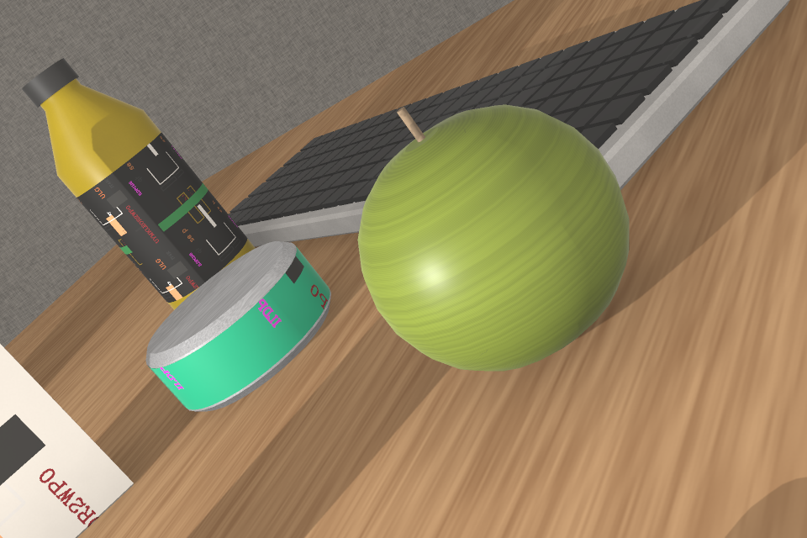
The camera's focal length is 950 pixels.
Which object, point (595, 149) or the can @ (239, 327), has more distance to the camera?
In this photo, of point (595, 149) and the can @ (239, 327), the more distant one is the can @ (239, 327).
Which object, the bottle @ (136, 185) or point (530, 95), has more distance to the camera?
In this photo, of the bottle @ (136, 185) and point (530, 95), the more distant one is the bottle @ (136, 185).
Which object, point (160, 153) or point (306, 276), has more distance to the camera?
In this photo, of point (160, 153) and point (306, 276), the more distant one is point (160, 153).
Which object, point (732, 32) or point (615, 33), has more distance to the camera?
In this photo, of point (732, 32) and point (615, 33), the more distant one is point (615, 33).
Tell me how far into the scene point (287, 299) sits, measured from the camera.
Along the camera's viewing axis, point (287, 299) is 40.6 centimetres out.
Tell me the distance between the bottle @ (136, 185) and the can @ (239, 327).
The estimated distance from the can @ (239, 327) to the bottle @ (136, 185) is 19.0 centimetres.
